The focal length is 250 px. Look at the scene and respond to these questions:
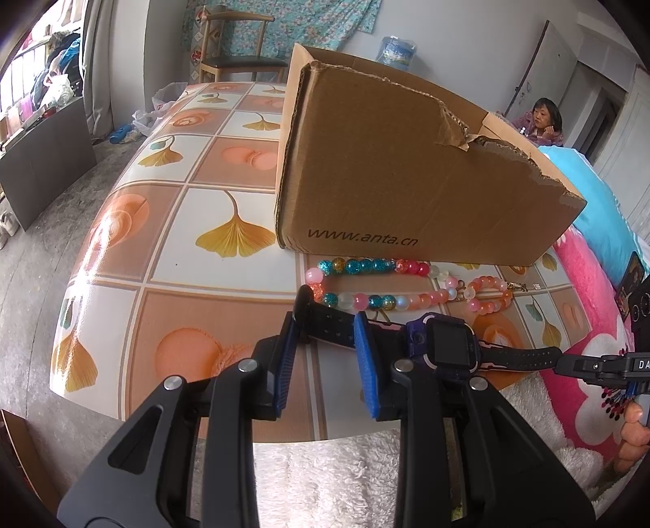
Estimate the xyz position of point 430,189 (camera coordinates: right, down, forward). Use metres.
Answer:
(0.059, -0.039, 0.129)

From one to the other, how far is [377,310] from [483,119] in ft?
1.185

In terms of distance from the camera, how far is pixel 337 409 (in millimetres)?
107

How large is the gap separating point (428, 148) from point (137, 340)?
0.586 ft

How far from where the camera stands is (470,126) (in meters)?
0.305

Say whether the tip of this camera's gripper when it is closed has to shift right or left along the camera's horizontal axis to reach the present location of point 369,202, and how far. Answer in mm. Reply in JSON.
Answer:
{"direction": "right", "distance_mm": 24}

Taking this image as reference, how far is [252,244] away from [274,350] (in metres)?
0.089

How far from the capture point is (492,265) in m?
0.213

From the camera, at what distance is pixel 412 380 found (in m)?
0.068

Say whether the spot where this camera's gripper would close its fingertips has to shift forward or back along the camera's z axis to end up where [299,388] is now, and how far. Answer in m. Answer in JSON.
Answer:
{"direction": "back", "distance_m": 0.020}

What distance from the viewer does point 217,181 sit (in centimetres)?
19.1

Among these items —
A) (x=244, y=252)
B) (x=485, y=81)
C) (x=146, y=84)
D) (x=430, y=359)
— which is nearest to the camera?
(x=430, y=359)

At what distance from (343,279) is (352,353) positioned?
0.161ft

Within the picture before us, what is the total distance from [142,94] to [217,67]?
23.19 inches

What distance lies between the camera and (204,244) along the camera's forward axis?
14.9cm

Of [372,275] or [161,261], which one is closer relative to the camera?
[161,261]

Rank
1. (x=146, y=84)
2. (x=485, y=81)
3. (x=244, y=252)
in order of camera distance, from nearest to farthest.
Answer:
(x=244, y=252), (x=146, y=84), (x=485, y=81)

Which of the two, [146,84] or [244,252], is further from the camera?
[146,84]

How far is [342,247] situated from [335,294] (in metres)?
0.033

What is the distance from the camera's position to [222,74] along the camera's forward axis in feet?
2.848

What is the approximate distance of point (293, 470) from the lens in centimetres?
9.6

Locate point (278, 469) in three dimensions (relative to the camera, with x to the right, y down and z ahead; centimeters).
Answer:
(-2.6, 11.1, 9.4)

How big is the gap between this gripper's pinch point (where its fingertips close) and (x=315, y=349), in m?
0.015

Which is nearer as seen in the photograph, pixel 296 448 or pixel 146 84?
pixel 296 448

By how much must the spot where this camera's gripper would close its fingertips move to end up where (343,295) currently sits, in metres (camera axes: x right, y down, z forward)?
(0.010, -0.013, 0.016)

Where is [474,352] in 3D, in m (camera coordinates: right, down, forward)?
(0.092, 0.059, 0.128)

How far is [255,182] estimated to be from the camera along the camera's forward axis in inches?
7.94
